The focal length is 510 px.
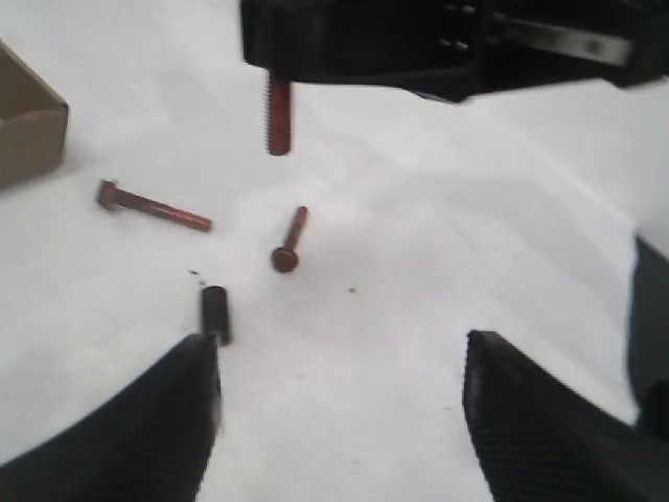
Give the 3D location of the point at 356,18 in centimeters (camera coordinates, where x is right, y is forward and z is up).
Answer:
(0.7, 17.0, 6.9)

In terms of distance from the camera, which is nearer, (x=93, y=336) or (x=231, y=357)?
(x=93, y=336)

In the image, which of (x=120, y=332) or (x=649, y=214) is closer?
(x=120, y=332)

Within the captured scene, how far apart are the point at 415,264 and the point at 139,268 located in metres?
0.225

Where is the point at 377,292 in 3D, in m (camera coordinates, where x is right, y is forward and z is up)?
(0.033, 0.397, -0.049)

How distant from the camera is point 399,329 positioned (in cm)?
38.2

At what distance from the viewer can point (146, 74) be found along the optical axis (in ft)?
1.442

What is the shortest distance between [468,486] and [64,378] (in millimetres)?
241

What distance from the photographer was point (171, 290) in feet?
1.045

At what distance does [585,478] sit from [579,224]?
627 millimetres

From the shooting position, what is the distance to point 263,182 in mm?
421

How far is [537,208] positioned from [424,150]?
0.157 meters

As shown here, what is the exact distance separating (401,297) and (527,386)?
318 mm

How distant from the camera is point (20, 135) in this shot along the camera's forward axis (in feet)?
0.949

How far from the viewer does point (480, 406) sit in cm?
10.8

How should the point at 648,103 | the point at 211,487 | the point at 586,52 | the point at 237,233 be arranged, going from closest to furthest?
the point at 586,52
the point at 211,487
the point at 237,233
the point at 648,103

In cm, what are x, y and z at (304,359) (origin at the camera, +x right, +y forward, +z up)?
(-1.9, 32.9, -8.3)

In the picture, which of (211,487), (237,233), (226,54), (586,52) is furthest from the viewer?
(226,54)

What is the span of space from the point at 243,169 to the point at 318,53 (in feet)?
0.855

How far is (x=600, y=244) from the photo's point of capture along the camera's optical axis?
626mm

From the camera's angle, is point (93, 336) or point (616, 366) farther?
point (616, 366)

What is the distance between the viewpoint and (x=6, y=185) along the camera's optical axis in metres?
0.308

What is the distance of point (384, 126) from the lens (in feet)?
1.882
